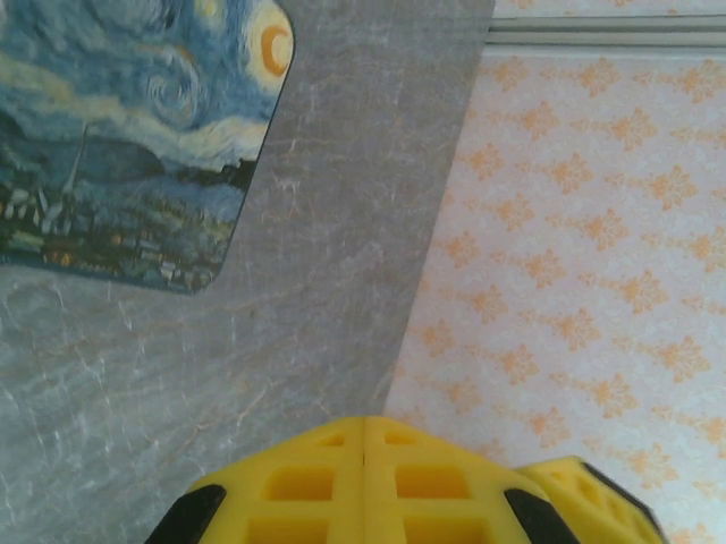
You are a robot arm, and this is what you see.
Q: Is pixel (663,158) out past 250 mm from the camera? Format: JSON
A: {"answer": true}
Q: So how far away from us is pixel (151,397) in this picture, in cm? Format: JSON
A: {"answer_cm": 27.6}
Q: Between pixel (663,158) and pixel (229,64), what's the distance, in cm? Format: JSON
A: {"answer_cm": 61.7}
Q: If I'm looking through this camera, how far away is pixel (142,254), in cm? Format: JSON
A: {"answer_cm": 16.0}
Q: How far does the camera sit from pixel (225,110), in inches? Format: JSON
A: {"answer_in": 6.9}
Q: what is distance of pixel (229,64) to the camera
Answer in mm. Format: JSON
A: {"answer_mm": 171}
